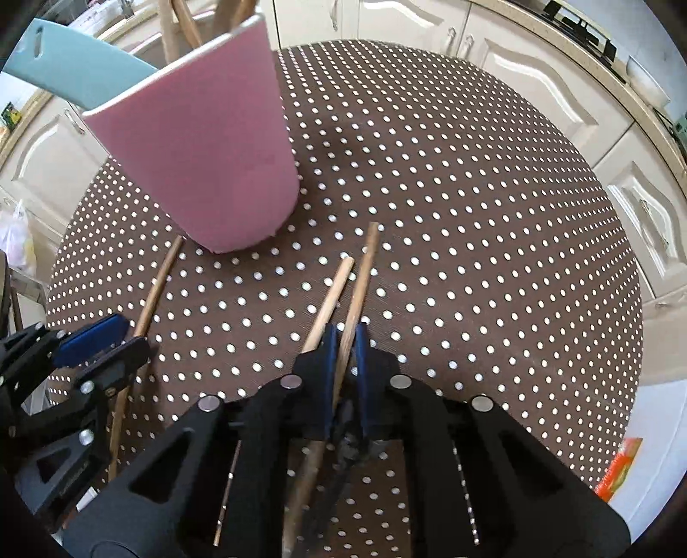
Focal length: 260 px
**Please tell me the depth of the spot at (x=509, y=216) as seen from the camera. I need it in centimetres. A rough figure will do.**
15 centimetres

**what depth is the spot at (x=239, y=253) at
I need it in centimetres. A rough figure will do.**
13 centimetres

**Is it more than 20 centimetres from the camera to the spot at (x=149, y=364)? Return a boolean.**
False

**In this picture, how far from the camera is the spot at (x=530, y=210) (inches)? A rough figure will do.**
6 inches

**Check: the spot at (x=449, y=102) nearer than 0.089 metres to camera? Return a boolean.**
False

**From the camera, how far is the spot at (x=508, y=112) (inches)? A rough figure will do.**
7 inches

